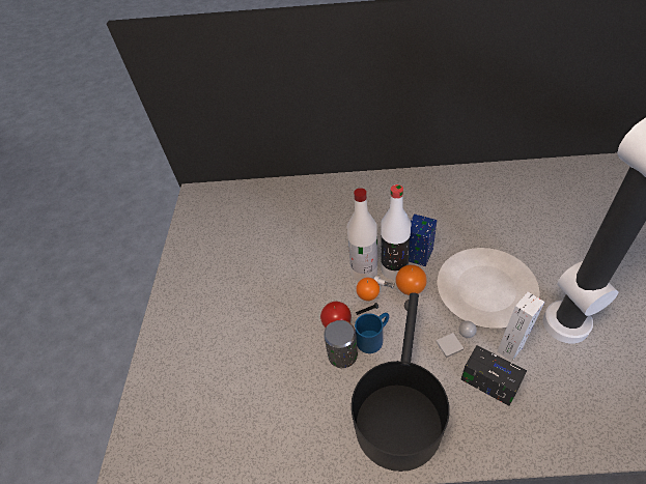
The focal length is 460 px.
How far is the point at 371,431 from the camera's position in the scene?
0.991m

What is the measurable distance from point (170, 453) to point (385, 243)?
699 mm

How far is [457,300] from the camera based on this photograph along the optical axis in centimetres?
119.1

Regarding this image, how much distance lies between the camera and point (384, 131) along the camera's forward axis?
147.3 cm

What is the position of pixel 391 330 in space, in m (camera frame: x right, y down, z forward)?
(0.178, 0.227, 1.162)

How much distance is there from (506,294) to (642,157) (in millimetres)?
557

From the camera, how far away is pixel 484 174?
59.88 inches

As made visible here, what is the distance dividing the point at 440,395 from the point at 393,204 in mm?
447

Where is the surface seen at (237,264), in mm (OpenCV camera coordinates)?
(-247, 68, 1364)

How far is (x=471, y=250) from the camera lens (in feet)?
4.234

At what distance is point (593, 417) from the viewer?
3.148ft

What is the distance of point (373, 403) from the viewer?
3.389 ft

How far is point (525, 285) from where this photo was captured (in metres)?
1.197

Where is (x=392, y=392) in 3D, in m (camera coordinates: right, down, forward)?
(0.163, 0.351, 1.046)

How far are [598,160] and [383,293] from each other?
3.014ft

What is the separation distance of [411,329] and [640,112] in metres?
1.085

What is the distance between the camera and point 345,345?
1026 mm

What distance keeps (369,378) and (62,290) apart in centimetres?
181.1
